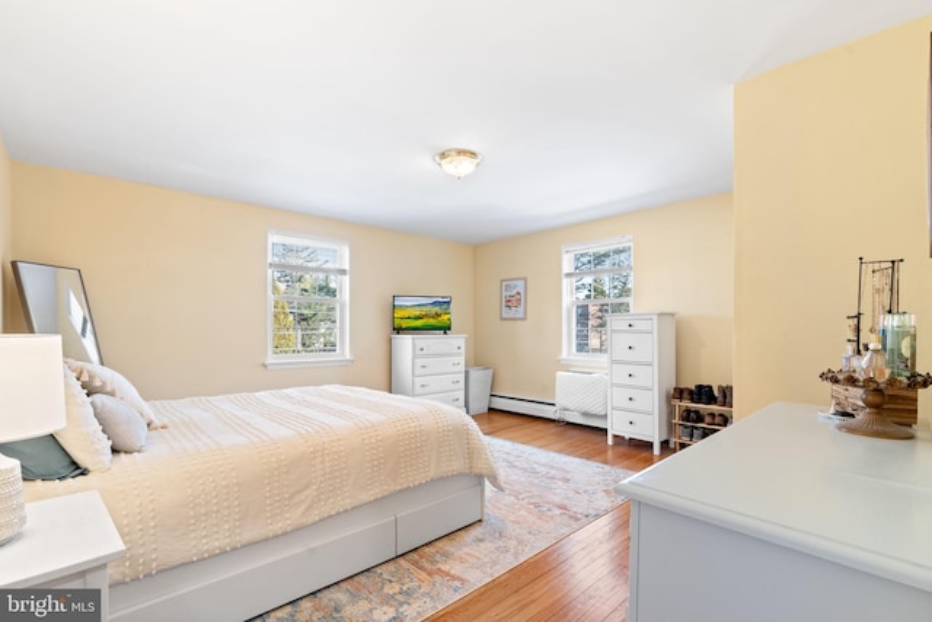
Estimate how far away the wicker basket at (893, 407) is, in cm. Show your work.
Endpoints: (830, 402), (918, 408)
Real span ~ 26.6 cm
Apparent span = sqrt((918 - 830)**2 + (408 - 402)**2) = 88 px
Focal length ~ 440 px
Depth = focal length * real span / apparent span = 440 * 26.6 / 88 = 133.0 cm
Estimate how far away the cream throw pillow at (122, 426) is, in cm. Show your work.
Endpoints: (102, 393), (134, 452)
Real span ~ 26.8 cm
Apparent span = sqrt((134 - 102)**2 + (452 - 393)**2) = 67 px
Depth = focal length * real span / apparent span = 440 * 26.8 / 67 = 176.0 cm
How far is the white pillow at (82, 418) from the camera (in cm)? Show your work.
Endpoints: (63, 368), (111, 465)
Real span ~ 37.7 cm
Apparent span = sqrt((111 - 63)**2 + (465 - 368)**2) = 108 px
Depth = focal length * real span / apparent span = 440 * 37.7 / 108 = 153.6 cm
